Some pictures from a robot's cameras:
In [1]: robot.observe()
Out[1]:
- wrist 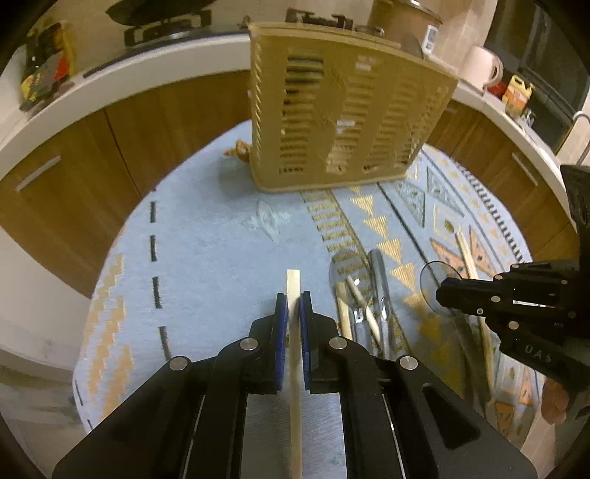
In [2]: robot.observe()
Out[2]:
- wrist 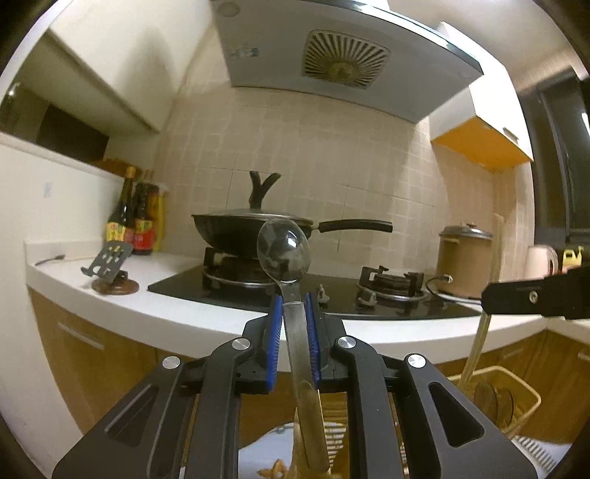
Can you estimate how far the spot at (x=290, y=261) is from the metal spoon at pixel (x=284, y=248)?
0.9 cm.
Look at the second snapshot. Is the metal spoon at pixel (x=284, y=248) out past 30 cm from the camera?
No.
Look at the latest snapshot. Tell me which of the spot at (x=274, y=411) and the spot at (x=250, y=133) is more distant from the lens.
The spot at (x=250, y=133).
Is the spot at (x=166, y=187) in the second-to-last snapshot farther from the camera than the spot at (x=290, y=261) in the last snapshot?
Yes.
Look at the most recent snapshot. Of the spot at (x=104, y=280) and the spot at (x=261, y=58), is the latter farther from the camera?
Yes.
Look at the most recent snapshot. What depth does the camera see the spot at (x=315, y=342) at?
8.1 cm.
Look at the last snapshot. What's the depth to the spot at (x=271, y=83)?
79.0 cm.
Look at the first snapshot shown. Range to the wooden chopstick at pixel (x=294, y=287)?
12.7 cm.
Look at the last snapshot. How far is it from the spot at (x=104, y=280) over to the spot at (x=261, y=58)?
85.5 cm.
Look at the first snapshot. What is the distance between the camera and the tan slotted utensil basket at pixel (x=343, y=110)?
14.5 cm.
